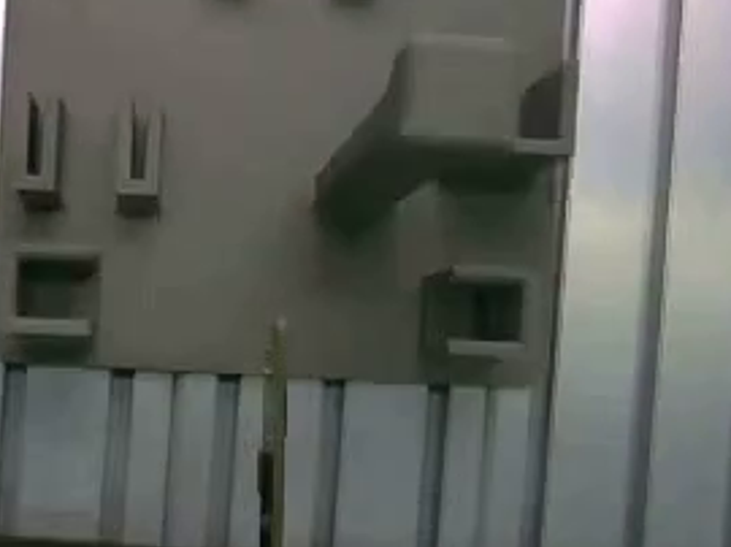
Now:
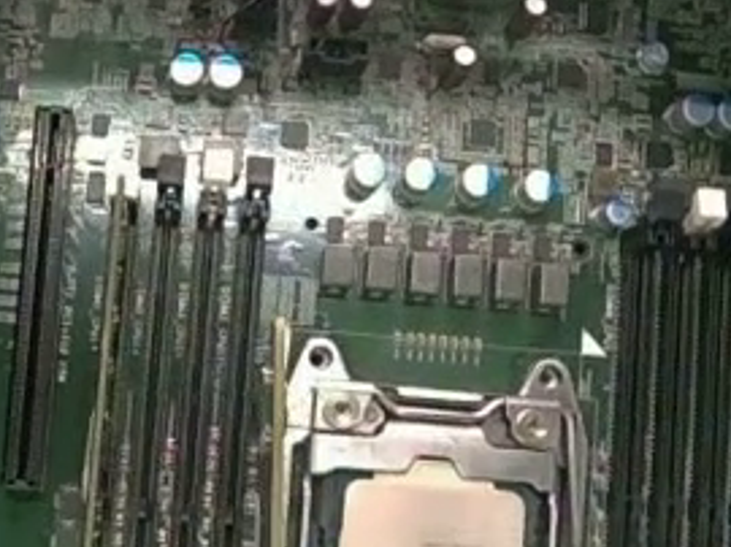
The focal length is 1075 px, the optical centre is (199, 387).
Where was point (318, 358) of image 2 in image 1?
out of view
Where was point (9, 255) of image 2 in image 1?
out of view
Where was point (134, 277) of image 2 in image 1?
out of view
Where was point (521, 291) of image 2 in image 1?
out of view
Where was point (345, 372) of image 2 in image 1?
out of view
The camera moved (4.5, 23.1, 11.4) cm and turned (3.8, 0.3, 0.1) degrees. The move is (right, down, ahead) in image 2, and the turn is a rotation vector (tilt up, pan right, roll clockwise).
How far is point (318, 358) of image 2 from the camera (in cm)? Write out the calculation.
Match in image 1: out of view, so can't triangulate
Depth by eye: about 25.8 cm
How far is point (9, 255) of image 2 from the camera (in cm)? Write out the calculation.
Match in image 1: out of view, so can't triangulate
Depth by eye: about 25.6 cm
